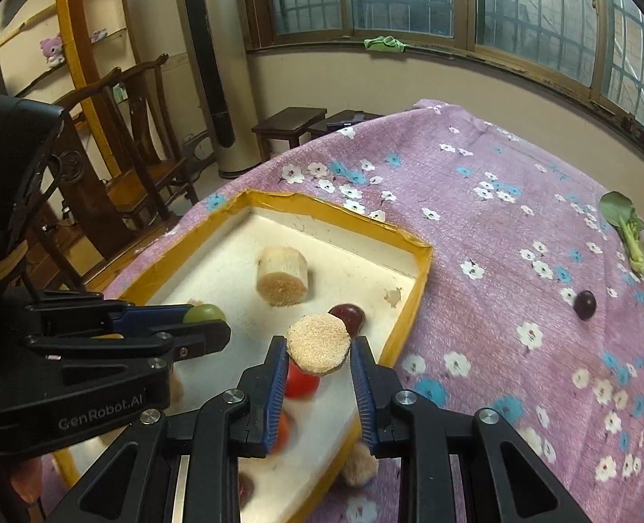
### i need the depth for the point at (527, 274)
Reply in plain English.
The estimated depth of the point at (527, 274) from the camera is 216mm.

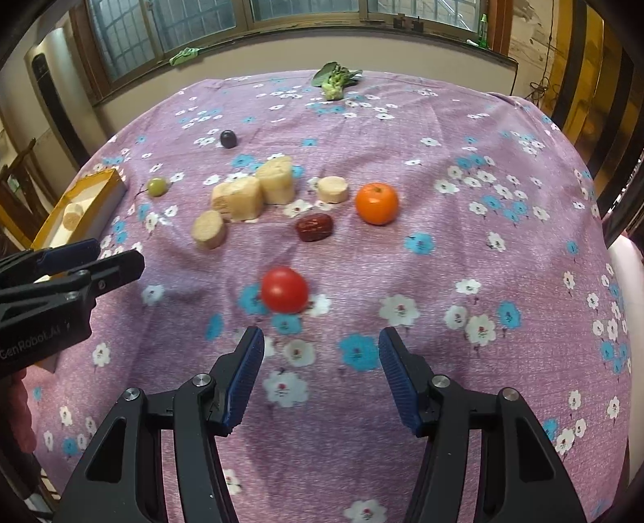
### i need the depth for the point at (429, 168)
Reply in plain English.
The estimated depth of the point at (429, 168) from the camera is 235mm.

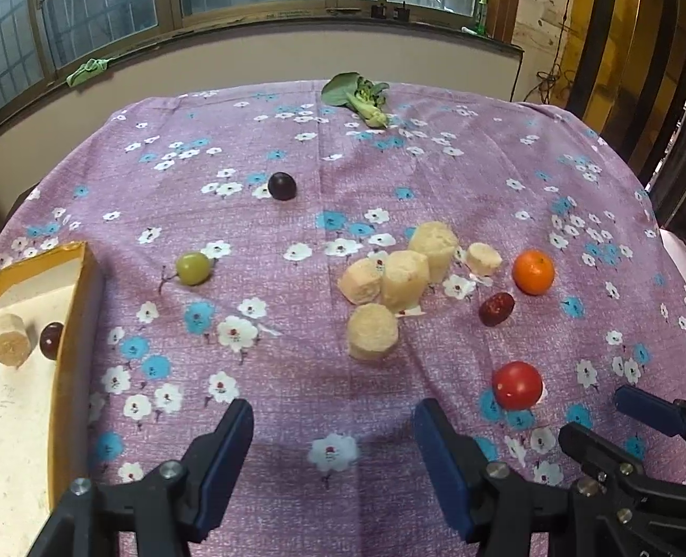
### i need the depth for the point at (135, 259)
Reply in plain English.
The estimated depth of the point at (135, 259) from the camera is 226mm.

